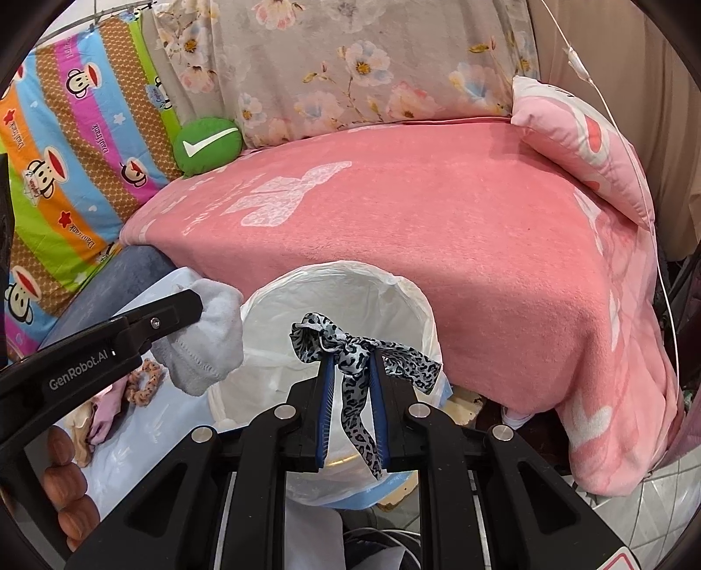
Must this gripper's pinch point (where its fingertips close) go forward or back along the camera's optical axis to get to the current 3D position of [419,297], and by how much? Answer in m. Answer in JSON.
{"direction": "forward", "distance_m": 0.141}

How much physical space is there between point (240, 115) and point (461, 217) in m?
1.145

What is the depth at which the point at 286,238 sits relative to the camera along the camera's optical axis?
382 mm

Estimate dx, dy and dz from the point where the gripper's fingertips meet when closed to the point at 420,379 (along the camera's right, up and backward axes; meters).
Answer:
(0.034, -0.008, -0.005)

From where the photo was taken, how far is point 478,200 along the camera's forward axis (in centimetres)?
33.8

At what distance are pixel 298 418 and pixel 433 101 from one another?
2.949 feet

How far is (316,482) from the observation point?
0.196 m

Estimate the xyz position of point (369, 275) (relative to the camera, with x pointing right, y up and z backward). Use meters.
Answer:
(0.019, 0.023, -0.318)

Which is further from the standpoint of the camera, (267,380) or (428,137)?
(428,137)

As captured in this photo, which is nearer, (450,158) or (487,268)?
(487,268)

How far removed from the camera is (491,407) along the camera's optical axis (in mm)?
387

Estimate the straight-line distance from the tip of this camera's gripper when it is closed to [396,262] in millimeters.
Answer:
194

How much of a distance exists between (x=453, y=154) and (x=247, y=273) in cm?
46.2

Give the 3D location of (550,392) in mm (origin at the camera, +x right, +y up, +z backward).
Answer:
(263, -130, -272)

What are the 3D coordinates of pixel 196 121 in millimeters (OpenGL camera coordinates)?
(-768, 852, -968)

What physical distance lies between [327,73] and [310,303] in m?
0.828

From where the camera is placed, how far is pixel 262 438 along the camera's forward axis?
6.4 cm

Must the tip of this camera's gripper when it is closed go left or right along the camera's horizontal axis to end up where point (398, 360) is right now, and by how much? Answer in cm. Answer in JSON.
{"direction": "right", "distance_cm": 2.1}

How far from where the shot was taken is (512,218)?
296mm

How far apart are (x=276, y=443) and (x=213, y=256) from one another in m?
0.508

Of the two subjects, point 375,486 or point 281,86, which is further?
point 281,86

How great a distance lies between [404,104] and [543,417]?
0.916 metres

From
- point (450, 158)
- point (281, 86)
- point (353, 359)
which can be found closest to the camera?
point (353, 359)

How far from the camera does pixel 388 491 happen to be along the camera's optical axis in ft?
0.700

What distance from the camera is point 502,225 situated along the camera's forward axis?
291 millimetres

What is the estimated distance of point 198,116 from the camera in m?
0.980

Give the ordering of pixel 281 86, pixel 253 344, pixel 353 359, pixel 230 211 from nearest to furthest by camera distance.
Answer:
pixel 353 359, pixel 253 344, pixel 230 211, pixel 281 86
